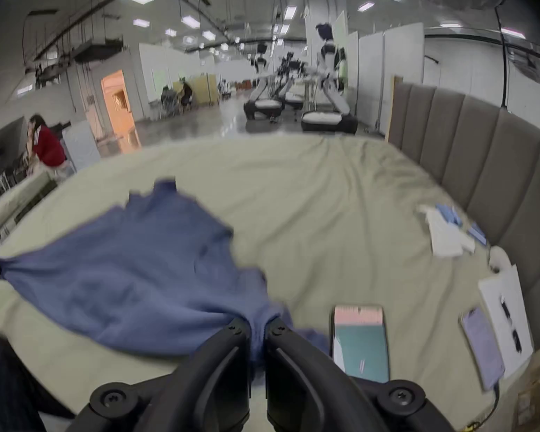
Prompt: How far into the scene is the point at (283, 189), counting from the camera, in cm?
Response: 50.1

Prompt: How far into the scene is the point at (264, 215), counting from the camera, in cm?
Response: 41.7

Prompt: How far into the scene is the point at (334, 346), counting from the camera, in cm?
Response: 19.8

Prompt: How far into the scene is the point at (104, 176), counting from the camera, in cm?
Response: 70.2

